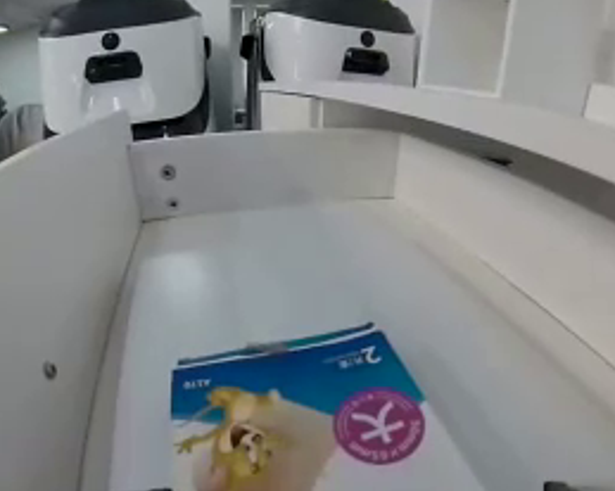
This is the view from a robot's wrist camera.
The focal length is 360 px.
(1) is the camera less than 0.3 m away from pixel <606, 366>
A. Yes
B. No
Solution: A
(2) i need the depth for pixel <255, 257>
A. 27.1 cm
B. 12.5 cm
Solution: A
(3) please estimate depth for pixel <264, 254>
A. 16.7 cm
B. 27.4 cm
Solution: B
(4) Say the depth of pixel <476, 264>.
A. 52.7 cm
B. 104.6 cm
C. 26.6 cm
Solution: C
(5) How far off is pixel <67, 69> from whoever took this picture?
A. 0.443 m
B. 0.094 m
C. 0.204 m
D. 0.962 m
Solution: D
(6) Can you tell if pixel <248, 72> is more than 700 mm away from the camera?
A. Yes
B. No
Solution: A
